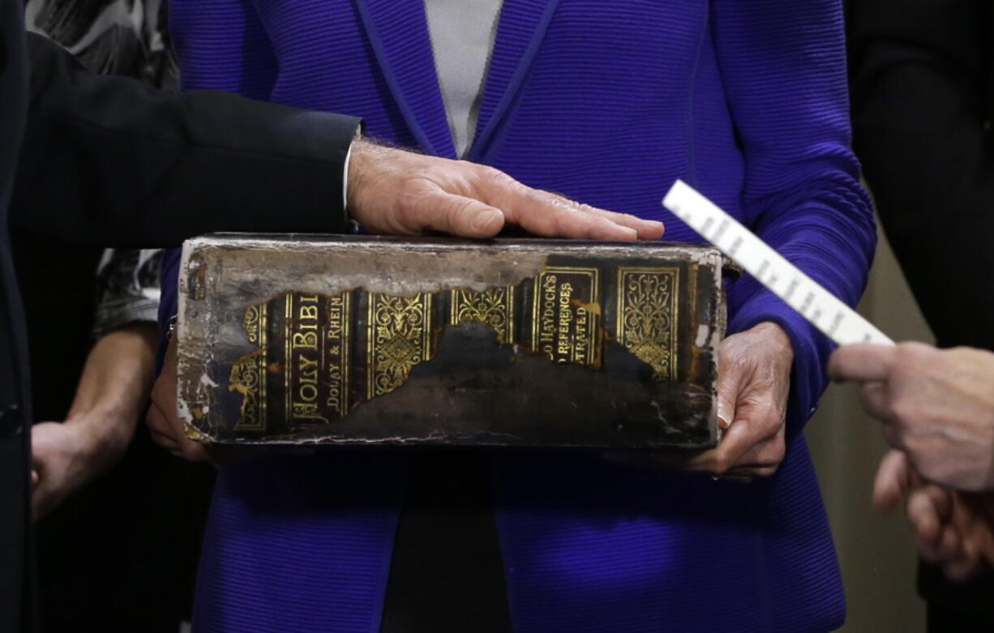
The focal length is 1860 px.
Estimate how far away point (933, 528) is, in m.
1.171
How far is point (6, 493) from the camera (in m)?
1.082
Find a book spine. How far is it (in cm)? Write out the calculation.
Position in the image: (408, 332)
Edge pixels: (233, 372), (694, 296)
Apparent size = sqrt((694 - 233)^2 + (372 - 296)^2) = 467 px
Actual size ≈ 28.1 cm
Depth = focal length * actual size / apparent size = 1860 * 28.1 / 467 = 111.9 cm
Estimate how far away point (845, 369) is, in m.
1.099
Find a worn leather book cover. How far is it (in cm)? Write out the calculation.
Position in the image: (448, 341)
Edge pixels: (178, 333), (715, 345)
Apparent size = sqrt((715 - 178)^2 + (345 - 333)^2) = 537 px
Actual size ≈ 32.3 cm
Depth = focal length * actual size / apparent size = 1860 * 32.3 / 537 = 111.9 cm
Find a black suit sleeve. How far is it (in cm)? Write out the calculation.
Position in the image: (169, 161)
Edge pixels: (23, 149), (342, 176)
Apparent size = sqrt((342 - 23)^2 + (176 - 149)^2) = 320 px
Actual size ≈ 21.6 cm
Depth = focal length * actual size / apparent size = 1860 * 21.6 / 320 = 125.5 cm
